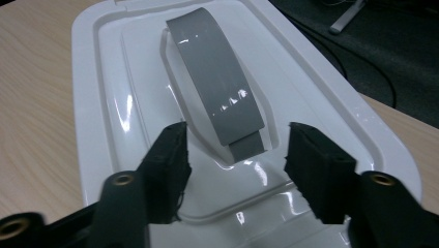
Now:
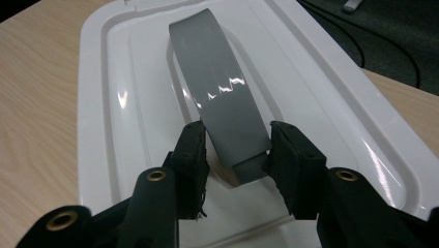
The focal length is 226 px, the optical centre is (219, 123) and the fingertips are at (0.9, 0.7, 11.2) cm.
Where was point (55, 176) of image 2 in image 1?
[34, 170]
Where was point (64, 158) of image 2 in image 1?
[47, 154]
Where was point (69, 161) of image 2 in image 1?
[53, 158]
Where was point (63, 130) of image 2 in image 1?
[45, 123]
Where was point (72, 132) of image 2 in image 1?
[57, 127]
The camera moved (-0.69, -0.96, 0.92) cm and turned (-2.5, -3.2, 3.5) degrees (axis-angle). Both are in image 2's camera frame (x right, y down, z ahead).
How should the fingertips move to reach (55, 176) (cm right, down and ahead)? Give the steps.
Same point in image 1: (34, 170)
Lens distortion: small
Without the rotation = (34, 170) rotated by (2.5, 3.2, -3.5) degrees = (58, 168)
Parallax in y = 168 - 176 = -8 px, too small to triangulate
Depth: about 25.3 cm
Right of the camera: about -18.6 cm
Down from the camera: about 6.0 cm
Offset = (right, down, depth) - fingertips = (-18.6, 6.0, 25.3) - (0.9, 0.7, 11.2) = (-19.5, 5.3, 14.1) cm
Between the fingers? no
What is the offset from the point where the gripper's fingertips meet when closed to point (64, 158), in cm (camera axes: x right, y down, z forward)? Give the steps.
Same point in image 1: (47, 154)
Lens distortion: small
Without the rotation = (47, 154) rotated by (2.5, 3.2, -3.5) degrees = (69, 153)
Parallax in x = 69 - 64 = 5 px, too small to triangulate
Depth: about 26.3 cm
Right of the camera: about -18.2 cm
Down from the camera: about 4.1 cm
Offset = (right, down, depth) - fingertips = (-18.2, 4.1, 26.3) - (0.9, 0.7, 11.2) = (-19.1, 3.4, 15.1) cm
Between the fingers? no
